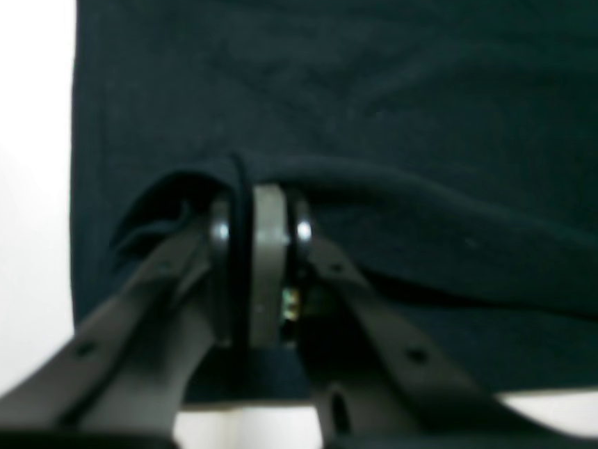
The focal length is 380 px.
Prompt: Can you tell how far point 101,243 is from the camera? [centimetres] Number only.
Response: 13.2

Prompt: Point 71,202 and point 476,124: which one is nearer to the camera?
Response: point 71,202

Prompt: Let me know the depth of point 126,321. [centimetres] Number only.
Response: 6.5

Prompt: What's the 3D distance point 101,243 to point 315,84? [centimetres] Number only.
Response: 11.7

Prompt: What's the z-distance of point 35,444 from the camera? [centimetres] Number only.
Response: 3.4

Prompt: i need the depth for point 373,156
[centimetres] Number only.
Response: 18.1

Prompt: Please compute the straight-line distance between point 476,124 and point 126,321. [centimetres] Number only.
Response: 19.6

Prompt: Estimate how far from the lens point 315,84 is. [centimetres] Number only.
Response: 17.8

